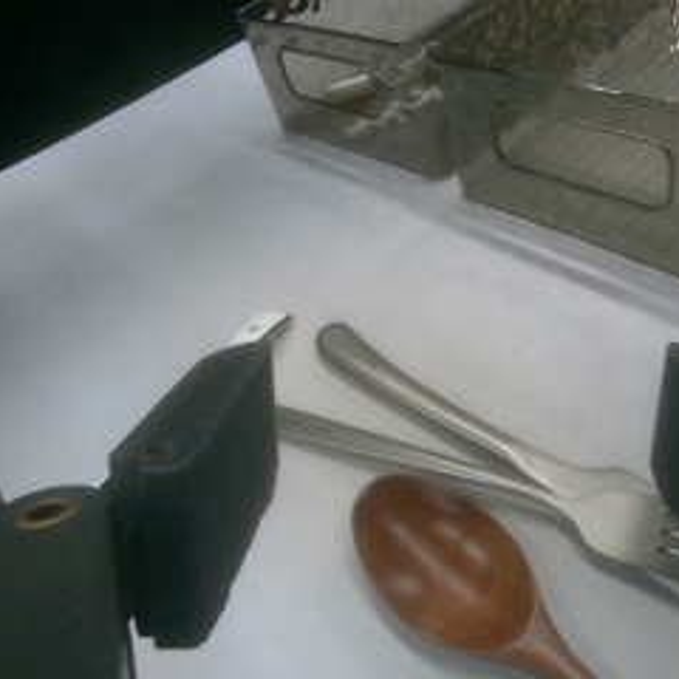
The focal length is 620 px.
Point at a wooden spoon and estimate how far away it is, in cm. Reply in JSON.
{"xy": [448, 558], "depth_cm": 17.7}
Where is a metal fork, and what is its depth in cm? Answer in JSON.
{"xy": [575, 490], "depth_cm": 20.2}
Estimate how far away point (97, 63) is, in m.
1.005
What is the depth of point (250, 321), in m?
0.288
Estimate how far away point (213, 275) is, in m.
0.327
